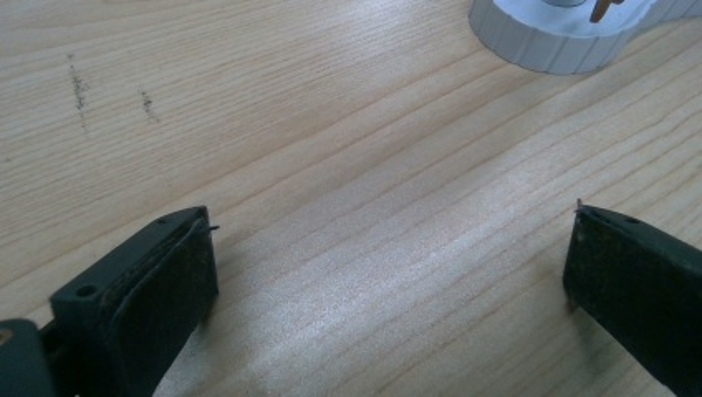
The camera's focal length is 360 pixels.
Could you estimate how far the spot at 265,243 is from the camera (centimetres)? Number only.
10.1

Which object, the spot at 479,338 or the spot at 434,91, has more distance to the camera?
spot at 434,91

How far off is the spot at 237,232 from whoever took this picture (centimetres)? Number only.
10.2

